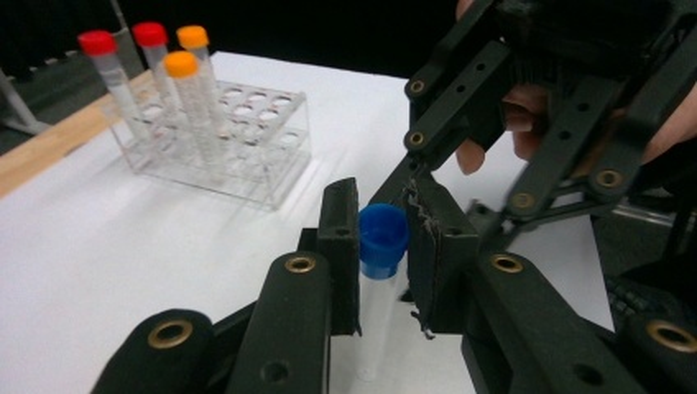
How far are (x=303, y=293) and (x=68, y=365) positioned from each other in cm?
23.8

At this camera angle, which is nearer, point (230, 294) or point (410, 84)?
point (410, 84)

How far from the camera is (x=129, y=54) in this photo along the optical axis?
6.691 feet

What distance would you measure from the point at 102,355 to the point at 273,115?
0.672 feet

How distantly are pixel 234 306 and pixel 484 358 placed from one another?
0.681ft

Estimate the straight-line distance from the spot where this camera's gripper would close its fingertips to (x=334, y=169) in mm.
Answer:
241

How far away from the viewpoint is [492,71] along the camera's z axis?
0.435 ft

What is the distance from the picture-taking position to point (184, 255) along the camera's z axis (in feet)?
0.903

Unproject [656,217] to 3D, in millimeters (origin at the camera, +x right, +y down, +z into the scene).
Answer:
(1056, 68, 1214)

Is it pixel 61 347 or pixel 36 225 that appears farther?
pixel 36 225

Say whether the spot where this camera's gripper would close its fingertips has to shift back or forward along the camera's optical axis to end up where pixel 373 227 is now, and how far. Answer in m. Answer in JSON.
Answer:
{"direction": "back", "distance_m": 0.019}

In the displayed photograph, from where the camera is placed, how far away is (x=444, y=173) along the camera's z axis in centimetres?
34.6

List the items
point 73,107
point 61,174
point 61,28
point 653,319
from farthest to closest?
point 61,28
point 73,107
point 61,174
point 653,319

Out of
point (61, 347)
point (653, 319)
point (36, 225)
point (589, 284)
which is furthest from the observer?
point (36, 225)

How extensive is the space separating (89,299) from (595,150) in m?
0.304

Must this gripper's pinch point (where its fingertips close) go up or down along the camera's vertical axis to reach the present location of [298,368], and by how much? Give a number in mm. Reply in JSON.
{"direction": "down", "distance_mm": 16}

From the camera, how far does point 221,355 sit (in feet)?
0.214

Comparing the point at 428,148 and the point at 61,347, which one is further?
the point at 61,347

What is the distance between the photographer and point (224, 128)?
0.925 feet

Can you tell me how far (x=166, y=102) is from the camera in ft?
1.004

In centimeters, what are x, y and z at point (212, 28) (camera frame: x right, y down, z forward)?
(-46.3, -57.8, 121.2)

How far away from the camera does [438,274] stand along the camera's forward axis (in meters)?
0.078

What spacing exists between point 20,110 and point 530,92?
185.5 centimetres

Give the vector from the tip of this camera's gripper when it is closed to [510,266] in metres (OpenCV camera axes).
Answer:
(0.024, 0.007, -0.040)

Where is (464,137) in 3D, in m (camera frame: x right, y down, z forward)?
(0.048, -0.025, 0.147)

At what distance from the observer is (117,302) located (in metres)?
0.246

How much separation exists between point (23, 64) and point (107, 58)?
7.121 ft
